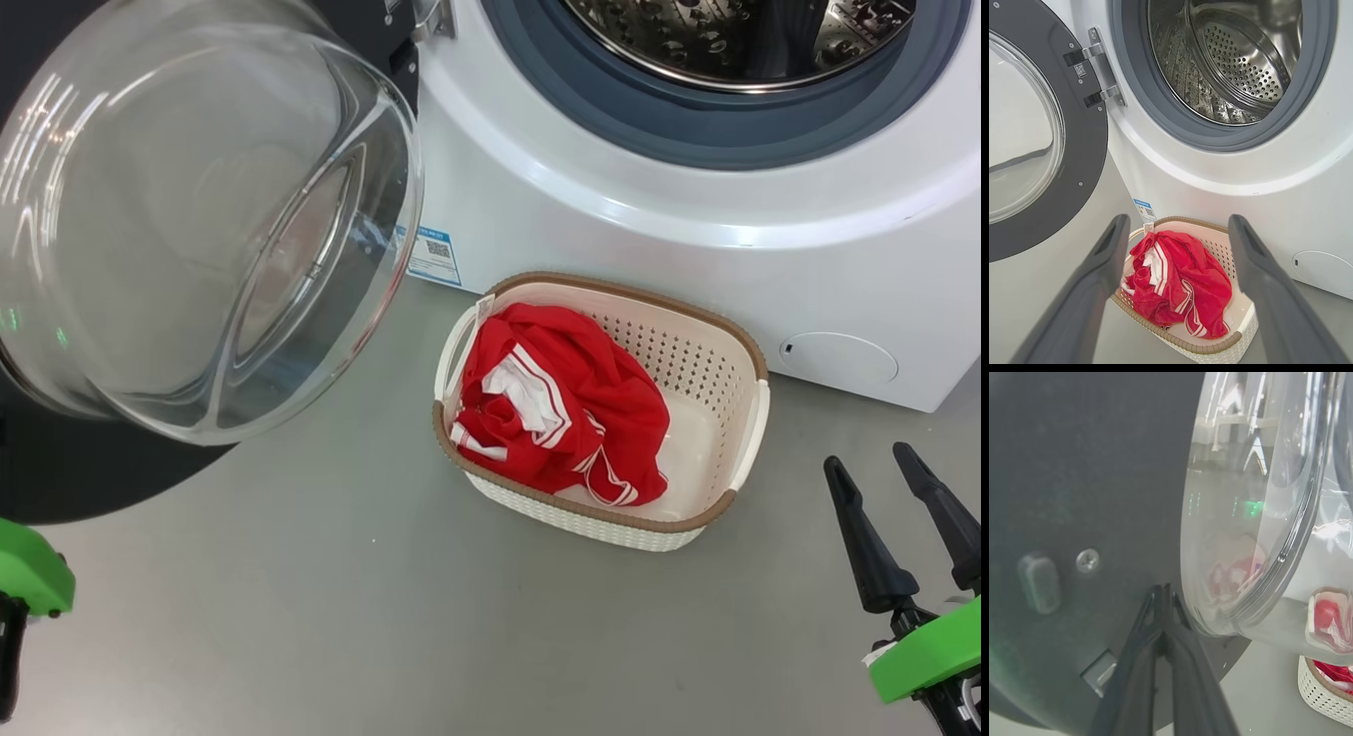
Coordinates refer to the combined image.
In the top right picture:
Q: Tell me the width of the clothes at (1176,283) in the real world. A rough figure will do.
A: 8 inches
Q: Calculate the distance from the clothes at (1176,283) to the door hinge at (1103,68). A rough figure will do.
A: 16 inches
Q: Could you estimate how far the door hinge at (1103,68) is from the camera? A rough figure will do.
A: 17 inches
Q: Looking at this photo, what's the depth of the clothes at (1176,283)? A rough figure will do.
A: 17 inches
